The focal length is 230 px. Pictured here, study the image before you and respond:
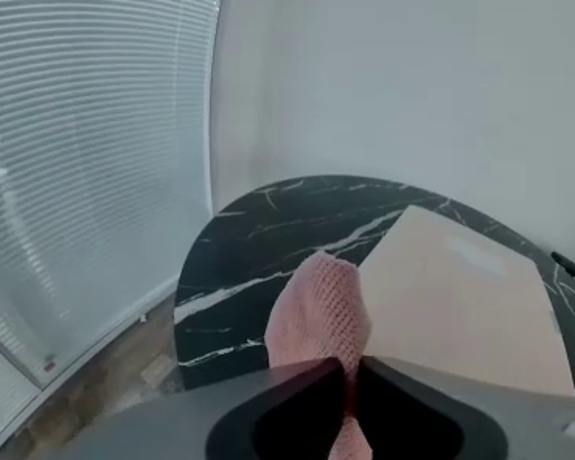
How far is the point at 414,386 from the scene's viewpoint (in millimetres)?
63

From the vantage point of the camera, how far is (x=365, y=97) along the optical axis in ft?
2.841

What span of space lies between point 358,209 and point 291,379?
435mm

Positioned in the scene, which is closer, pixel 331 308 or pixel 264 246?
pixel 331 308

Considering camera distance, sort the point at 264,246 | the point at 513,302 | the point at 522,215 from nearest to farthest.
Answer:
the point at 513,302, the point at 264,246, the point at 522,215

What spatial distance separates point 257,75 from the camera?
1.062 m

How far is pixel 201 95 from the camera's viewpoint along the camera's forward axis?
95.2cm

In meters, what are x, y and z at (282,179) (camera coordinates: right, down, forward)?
(-0.034, -0.270, 1.270)

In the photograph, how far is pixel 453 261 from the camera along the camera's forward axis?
0.235m

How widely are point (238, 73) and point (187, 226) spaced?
76.2 centimetres

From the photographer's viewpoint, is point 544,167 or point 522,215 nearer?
point 544,167

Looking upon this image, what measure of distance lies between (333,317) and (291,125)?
1.160 metres

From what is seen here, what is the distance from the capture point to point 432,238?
277 millimetres

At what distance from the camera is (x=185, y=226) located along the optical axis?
119.5 cm

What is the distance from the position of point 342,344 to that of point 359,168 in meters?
1.010

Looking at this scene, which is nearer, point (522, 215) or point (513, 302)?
point (513, 302)

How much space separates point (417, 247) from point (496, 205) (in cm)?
81.9

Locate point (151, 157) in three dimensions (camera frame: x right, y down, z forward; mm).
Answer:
(-550, -284, 911)

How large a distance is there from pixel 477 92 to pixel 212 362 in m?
1.057

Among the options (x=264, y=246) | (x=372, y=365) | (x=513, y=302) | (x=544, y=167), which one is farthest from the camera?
(x=544, y=167)

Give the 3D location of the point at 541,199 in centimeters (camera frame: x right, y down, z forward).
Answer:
(97.9, -13.7, 58.1)

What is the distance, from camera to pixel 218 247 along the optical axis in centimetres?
33.4

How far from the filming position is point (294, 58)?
38.30 inches
